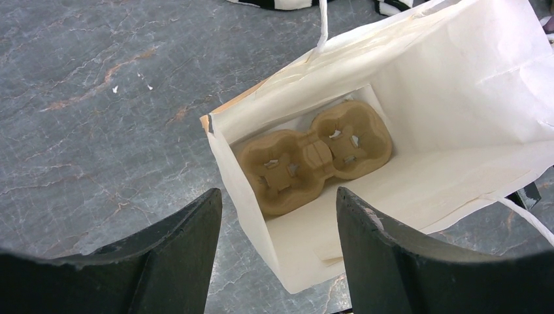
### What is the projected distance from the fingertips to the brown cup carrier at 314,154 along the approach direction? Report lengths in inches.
6.5

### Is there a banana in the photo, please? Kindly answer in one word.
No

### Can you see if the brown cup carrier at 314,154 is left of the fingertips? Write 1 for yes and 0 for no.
0

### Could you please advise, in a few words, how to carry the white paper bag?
Lift it by its handles.

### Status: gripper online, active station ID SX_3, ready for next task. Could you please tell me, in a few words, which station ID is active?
Station SX_3

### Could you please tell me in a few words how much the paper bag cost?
I can't tell from the photo.

